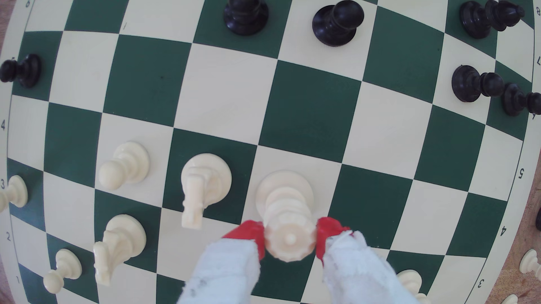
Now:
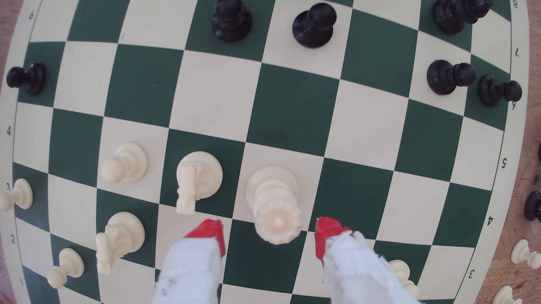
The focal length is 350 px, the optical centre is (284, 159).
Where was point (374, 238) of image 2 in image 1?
[389, 248]
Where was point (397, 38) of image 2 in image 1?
[422, 40]
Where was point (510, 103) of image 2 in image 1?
[532, 114]
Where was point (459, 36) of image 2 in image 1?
[485, 41]
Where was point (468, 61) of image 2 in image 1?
[493, 68]
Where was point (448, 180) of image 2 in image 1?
[466, 190]
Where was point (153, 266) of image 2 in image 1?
[154, 271]
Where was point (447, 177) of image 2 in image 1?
[466, 187]
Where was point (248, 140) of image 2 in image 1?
[260, 143]
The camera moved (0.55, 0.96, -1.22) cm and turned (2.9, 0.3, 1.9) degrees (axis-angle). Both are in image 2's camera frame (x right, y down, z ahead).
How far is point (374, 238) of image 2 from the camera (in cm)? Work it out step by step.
Match in image 1: (389, 248)
Lens distortion: too large to triangulate
Depth by eye ≈ 17.1 cm
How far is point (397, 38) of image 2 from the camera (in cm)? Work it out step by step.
Match in image 1: (422, 40)
Lens distortion: too large to triangulate
Depth by eye ≈ 15.6 cm
